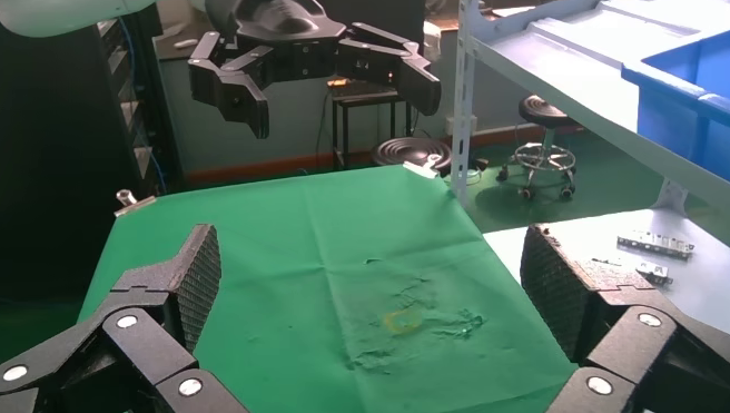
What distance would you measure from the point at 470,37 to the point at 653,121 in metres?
0.375

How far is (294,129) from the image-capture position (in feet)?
8.167

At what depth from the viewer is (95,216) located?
1774 mm

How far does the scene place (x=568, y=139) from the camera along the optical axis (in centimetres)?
295.8

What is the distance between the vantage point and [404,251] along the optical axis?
0.729m

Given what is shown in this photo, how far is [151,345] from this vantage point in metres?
0.092

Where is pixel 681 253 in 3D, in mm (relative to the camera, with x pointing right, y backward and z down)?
(547, -857, 81)

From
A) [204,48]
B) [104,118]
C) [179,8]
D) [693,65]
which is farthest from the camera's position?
[179,8]

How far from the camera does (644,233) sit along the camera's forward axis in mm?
919

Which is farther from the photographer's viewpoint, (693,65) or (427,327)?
(427,327)

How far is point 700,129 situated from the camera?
1.151 feet

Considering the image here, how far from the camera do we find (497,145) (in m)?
2.888

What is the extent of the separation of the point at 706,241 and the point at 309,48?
34.80 inches

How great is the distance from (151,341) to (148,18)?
2.216 metres

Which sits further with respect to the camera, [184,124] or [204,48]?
[184,124]

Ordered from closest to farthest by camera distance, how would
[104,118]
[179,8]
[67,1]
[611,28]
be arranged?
[67,1] → [611,28] → [104,118] → [179,8]

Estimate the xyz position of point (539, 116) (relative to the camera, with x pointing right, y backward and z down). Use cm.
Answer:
(77.9, -221.7, -40.5)

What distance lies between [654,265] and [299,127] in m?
1.920

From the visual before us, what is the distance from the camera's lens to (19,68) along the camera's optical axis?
1.477m

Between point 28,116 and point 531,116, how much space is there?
1997 millimetres

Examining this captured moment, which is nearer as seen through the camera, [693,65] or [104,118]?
[693,65]

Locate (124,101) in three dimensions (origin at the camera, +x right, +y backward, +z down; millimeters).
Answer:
(-955, -1877, -414)

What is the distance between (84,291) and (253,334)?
1662 mm
